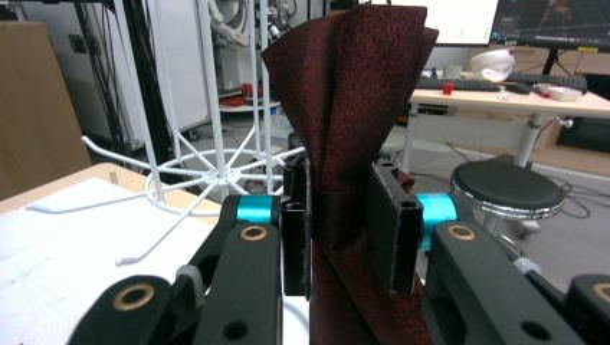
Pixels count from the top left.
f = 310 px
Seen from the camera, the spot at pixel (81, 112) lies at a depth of 86.0 in.
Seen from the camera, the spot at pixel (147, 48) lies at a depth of 48.4 in.
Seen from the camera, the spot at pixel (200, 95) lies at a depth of 98.5 in.
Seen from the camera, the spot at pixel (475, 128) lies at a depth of 65.3 in.
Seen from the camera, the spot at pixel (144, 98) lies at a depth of 51.8 in.
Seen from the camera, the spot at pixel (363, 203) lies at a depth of 4.2 in.
